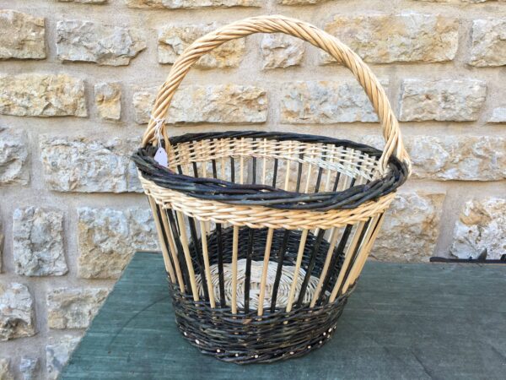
> Actual length of the dark woven rim band @ x=271, y=192, please. [millimetres]
about 312 mm
> Compute the depth of the dark woven rim band @ x=271, y=192 in camera coordinates. [millimetres]
about 757 mm
> What distance separates the vertical willow stake @ x=265, y=271 from the string on tag @ x=160, y=149 (millimetres)?
about 244 mm
